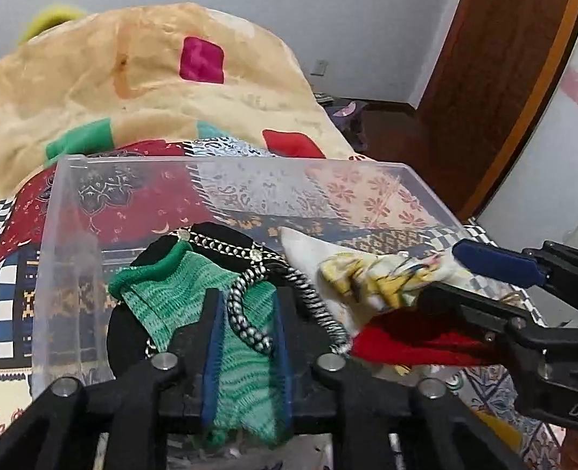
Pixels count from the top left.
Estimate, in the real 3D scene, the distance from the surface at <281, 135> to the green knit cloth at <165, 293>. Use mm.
406 millimeters.
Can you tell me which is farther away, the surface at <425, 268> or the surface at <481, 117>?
The surface at <481, 117>.
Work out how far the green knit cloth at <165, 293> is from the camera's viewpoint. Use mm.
138 millimeters.
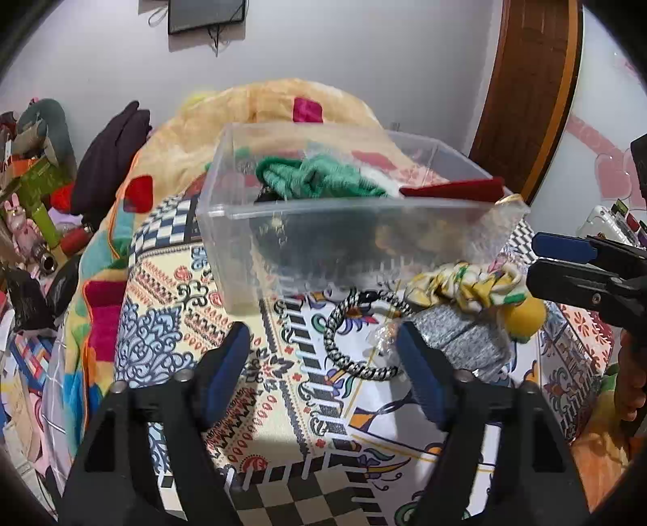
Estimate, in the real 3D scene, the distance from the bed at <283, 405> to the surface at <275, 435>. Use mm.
18 millimeters.
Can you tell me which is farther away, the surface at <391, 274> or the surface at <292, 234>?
The surface at <391, 274>.
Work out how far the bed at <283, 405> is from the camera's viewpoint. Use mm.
116 millimeters.
